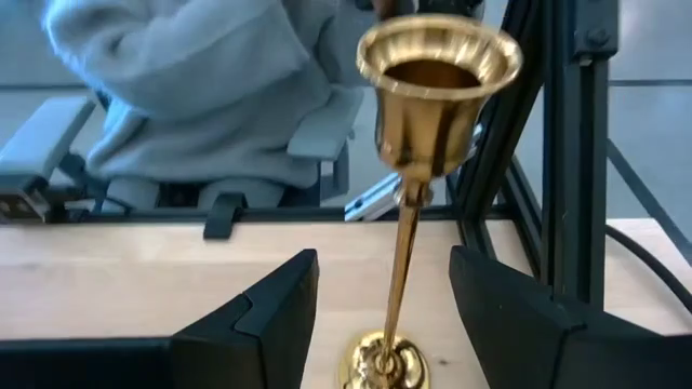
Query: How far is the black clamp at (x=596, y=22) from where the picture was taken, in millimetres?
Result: 152 mm
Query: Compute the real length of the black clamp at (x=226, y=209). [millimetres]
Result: 57 mm
